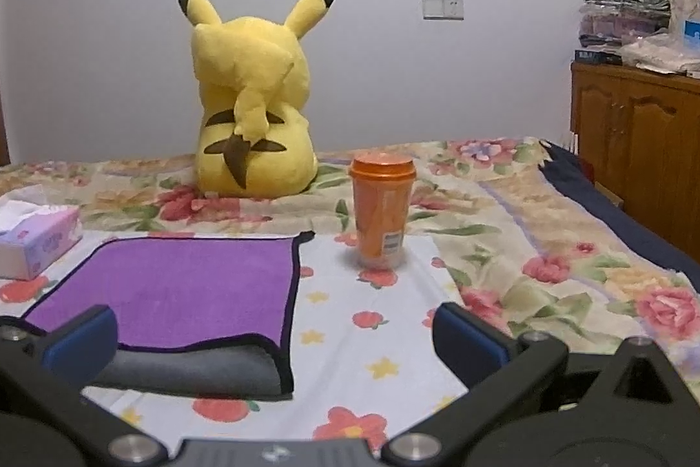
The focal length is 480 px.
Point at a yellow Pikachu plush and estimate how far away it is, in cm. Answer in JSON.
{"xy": [255, 149], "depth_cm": 88.9}
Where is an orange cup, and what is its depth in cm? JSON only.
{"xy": [384, 178], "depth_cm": 54.3}
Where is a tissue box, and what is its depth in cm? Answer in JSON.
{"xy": [18, 254], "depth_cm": 55.8}
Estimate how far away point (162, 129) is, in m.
1.973
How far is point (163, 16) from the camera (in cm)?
182.8
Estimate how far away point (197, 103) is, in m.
1.929
